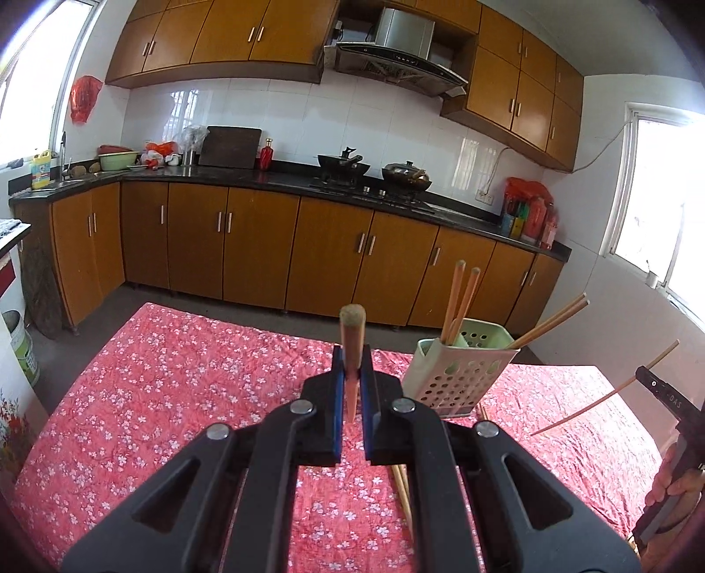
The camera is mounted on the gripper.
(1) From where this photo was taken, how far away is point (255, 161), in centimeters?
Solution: Estimated at 163.4 centimeters.
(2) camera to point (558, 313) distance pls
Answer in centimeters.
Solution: Around 25.8 centimeters.
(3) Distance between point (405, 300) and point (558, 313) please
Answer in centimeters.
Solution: Around 136.4 centimeters.
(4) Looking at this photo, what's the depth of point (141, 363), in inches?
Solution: About 11.7 inches from the camera.
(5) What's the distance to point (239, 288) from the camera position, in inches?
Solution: Point (239, 288) sits about 58.0 inches away.
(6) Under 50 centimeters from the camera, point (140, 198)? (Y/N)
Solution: N
